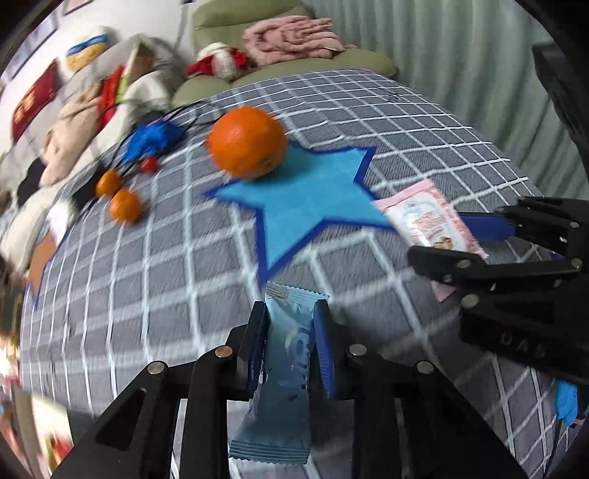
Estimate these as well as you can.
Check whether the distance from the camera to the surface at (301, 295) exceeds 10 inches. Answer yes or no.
no

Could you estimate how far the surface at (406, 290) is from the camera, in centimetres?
Its depth is about 12 centimetres.

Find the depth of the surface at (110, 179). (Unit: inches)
It's about 8 inches away.

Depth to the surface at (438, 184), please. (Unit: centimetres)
Around 17 centimetres.

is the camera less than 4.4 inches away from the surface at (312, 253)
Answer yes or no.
no

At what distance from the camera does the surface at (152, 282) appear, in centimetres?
I'd estimate 15 centimetres.

